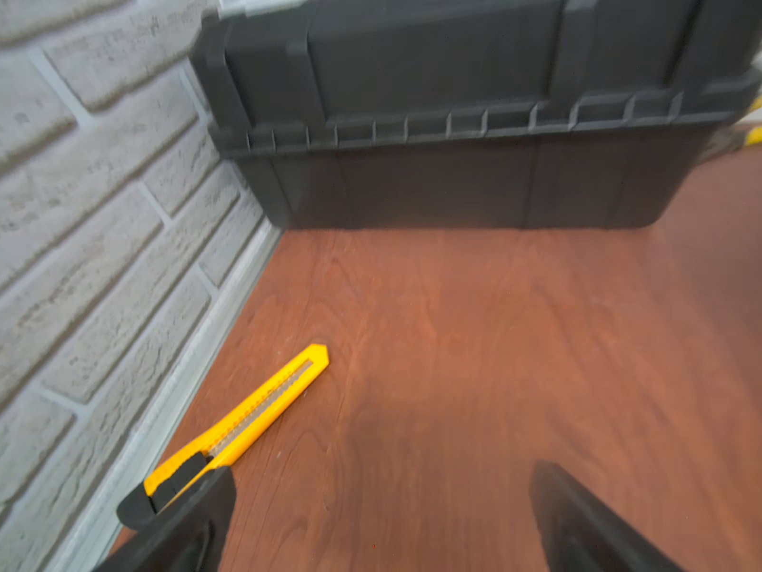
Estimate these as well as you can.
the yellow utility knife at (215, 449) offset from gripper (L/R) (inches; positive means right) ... -4.8
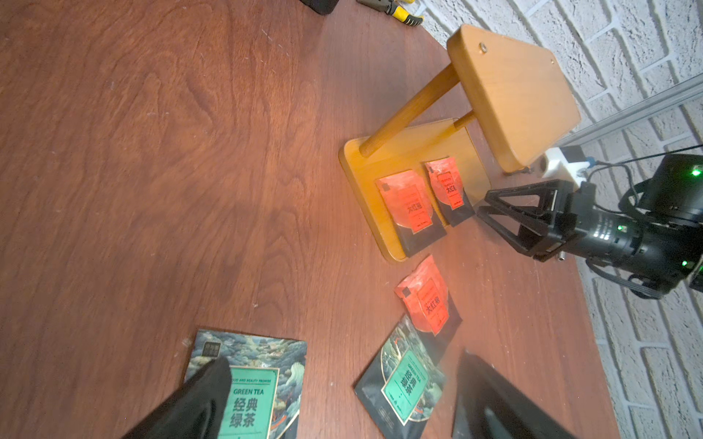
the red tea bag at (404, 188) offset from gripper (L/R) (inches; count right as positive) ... +2.7
